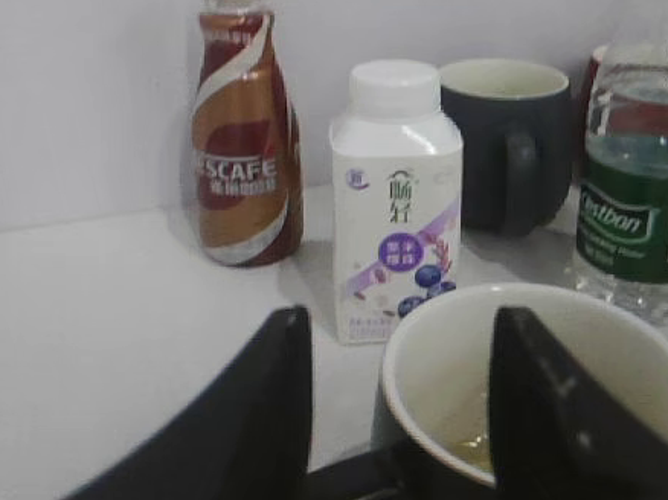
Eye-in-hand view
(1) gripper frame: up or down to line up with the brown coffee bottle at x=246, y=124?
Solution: down
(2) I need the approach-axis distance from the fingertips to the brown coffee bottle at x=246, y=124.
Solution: 9.8 inches
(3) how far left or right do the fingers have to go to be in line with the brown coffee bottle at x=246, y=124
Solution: left: 2.8 inches
